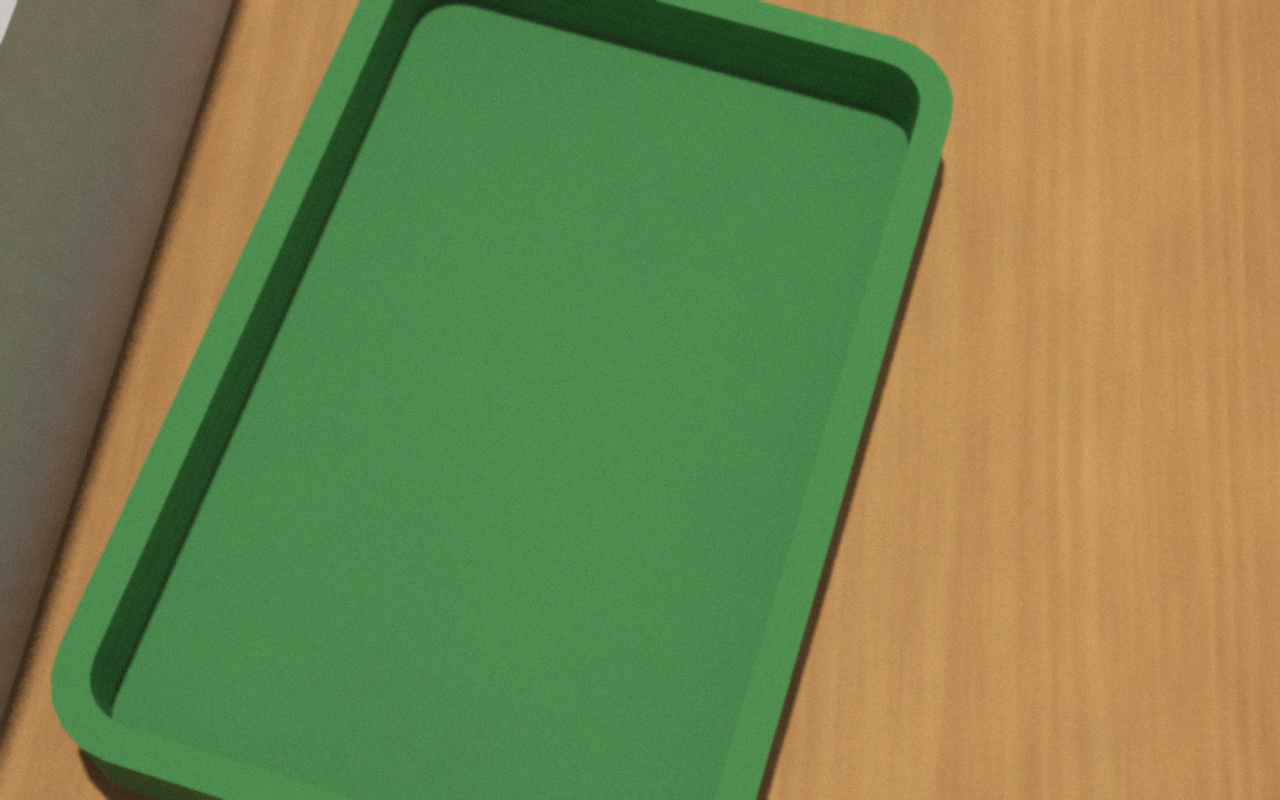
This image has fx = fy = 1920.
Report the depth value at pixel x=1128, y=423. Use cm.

30.8 cm.

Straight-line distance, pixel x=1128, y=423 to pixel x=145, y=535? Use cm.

15.4 cm

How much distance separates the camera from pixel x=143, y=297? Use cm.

Looks like 31.4 cm.

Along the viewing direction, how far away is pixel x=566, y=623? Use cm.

28.8 cm or so.

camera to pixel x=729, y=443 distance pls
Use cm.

That's 30.1 cm.

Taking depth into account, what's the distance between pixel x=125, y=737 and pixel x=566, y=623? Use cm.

They're about 6.6 cm apart.

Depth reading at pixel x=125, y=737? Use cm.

Somewhere near 26.5 cm.

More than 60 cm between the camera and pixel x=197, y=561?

no

